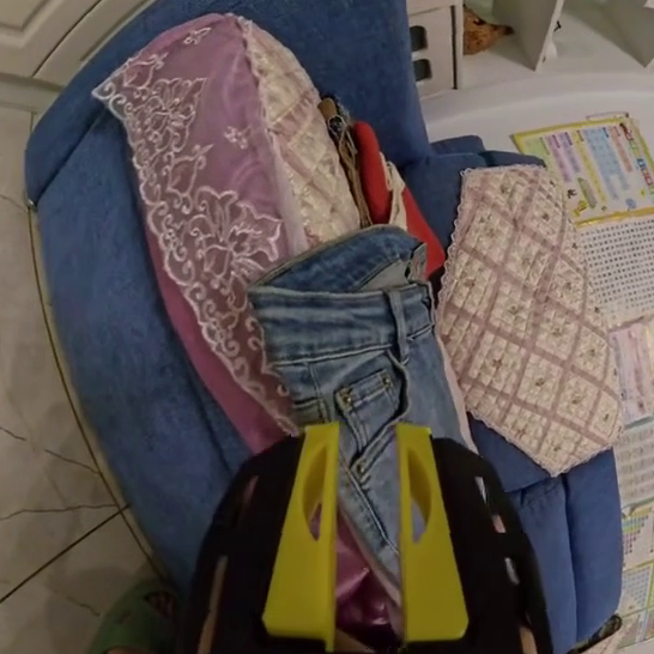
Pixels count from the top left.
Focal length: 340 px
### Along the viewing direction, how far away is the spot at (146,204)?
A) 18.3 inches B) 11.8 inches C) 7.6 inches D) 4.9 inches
B

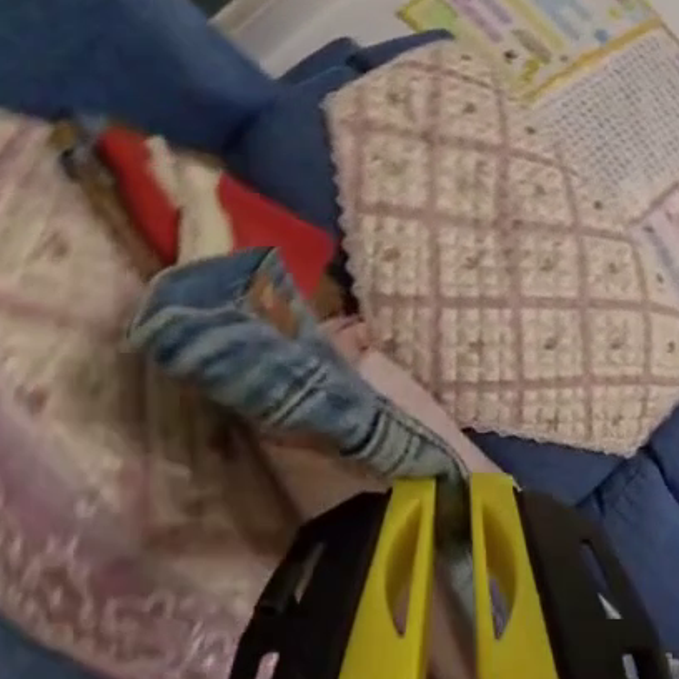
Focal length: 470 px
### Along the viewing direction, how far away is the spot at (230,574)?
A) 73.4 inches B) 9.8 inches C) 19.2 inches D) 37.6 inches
B

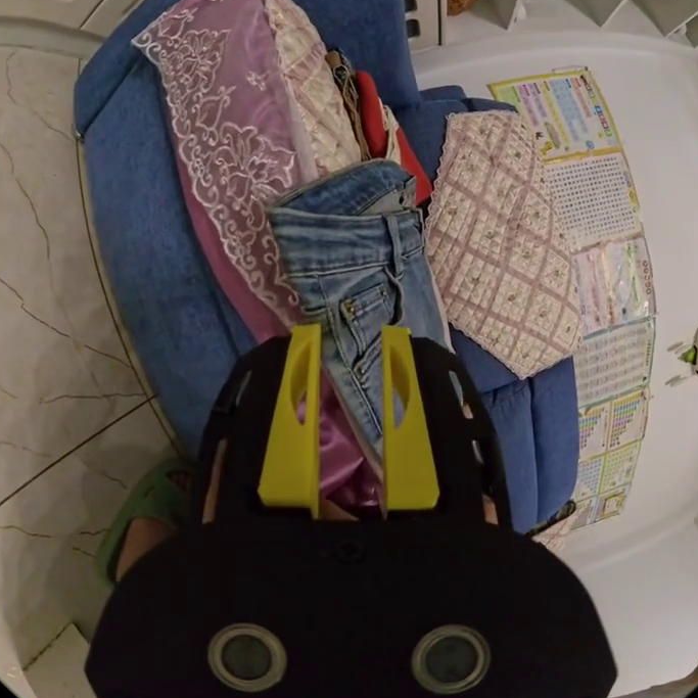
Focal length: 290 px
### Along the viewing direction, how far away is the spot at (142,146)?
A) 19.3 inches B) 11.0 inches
B

